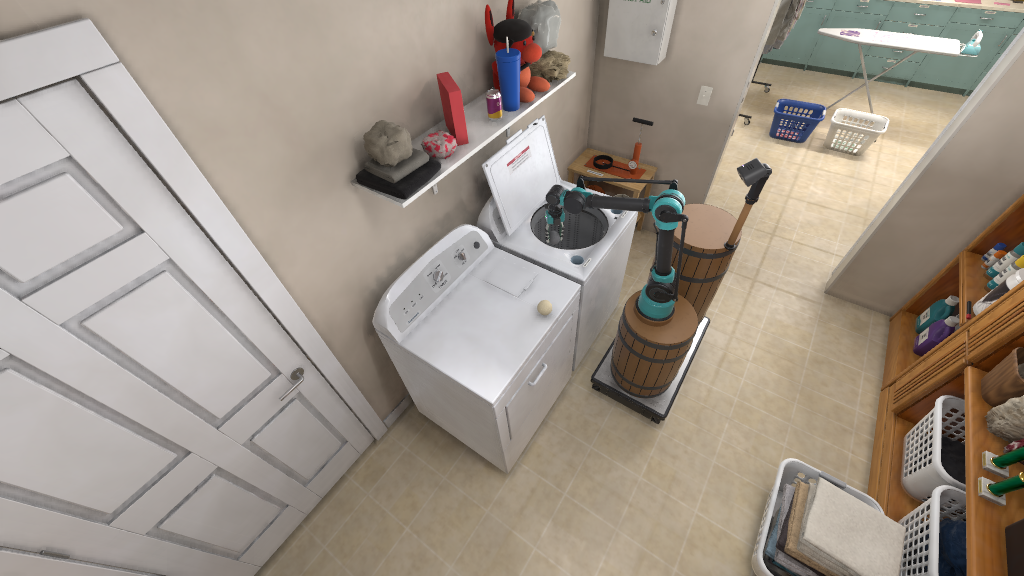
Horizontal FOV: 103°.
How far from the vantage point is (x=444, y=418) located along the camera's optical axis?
2.28 meters

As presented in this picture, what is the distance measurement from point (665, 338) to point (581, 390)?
2.693 feet

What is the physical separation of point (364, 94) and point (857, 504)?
8.142 ft

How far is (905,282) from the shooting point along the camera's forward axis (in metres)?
2.65

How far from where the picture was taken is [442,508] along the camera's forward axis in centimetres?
221.0

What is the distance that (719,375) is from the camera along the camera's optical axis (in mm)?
2631

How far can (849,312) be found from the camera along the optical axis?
289.3cm

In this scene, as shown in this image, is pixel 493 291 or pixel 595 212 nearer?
pixel 493 291

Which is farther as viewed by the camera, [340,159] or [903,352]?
[903,352]

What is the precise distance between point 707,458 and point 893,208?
1.85 metres

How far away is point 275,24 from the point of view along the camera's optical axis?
45.71 inches

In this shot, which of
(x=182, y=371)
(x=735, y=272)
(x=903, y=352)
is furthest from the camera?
(x=735, y=272)

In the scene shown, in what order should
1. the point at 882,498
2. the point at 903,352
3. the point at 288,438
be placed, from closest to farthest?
the point at 288,438
the point at 882,498
the point at 903,352

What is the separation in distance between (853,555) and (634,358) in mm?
1081

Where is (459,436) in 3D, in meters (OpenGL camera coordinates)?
(-0.304, -0.860, -2.358)

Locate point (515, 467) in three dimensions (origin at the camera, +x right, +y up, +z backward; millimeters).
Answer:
(20, -1027, -2329)

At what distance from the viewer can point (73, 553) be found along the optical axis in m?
1.28

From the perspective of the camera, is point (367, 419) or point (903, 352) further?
point (903, 352)

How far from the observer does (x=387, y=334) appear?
1.84 metres

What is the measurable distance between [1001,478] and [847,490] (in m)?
0.52

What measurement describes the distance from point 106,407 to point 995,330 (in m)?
3.38

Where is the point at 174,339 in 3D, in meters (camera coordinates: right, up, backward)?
(-1.062, -0.162, -1.281)

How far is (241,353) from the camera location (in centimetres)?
149.6
